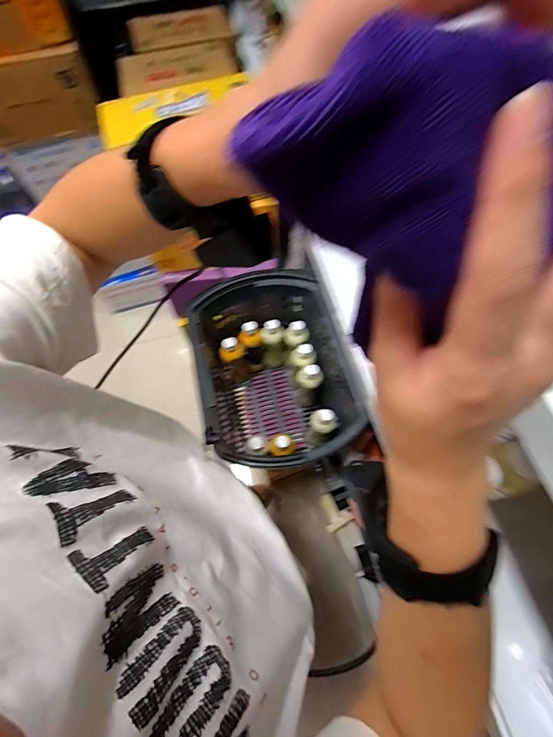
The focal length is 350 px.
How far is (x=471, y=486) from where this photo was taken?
0.601 feet

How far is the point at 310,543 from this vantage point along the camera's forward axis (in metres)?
1.566

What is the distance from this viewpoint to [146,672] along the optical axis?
0.649 feet

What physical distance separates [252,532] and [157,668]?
0.669 ft

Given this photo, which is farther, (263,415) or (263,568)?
(263,415)

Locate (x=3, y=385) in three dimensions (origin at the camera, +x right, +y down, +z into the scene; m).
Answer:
(-0.179, 0.011, 0.231)

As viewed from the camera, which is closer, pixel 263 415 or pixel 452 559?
pixel 452 559

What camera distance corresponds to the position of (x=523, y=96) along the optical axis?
0.085 meters

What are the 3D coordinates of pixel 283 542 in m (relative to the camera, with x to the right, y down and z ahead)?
(0.009, 0.212, 0.427)

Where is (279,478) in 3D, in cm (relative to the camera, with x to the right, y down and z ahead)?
(1.2, 43.6, 139.3)

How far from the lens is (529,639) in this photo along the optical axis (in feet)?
1.598

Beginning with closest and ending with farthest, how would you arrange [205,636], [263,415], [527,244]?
[527,244], [205,636], [263,415]

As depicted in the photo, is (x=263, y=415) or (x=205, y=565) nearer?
(x=205, y=565)

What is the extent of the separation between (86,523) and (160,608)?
0.080 m

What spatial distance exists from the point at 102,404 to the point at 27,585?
168 mm

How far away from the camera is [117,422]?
0.334 metres

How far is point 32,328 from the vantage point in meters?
0.245

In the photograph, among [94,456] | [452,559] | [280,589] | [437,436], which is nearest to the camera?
[437,436]

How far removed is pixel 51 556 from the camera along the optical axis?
0.640 ft

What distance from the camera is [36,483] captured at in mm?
219

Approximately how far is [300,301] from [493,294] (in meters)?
0.937

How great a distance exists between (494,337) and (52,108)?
4.811 feet

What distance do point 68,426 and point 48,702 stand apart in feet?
0.570
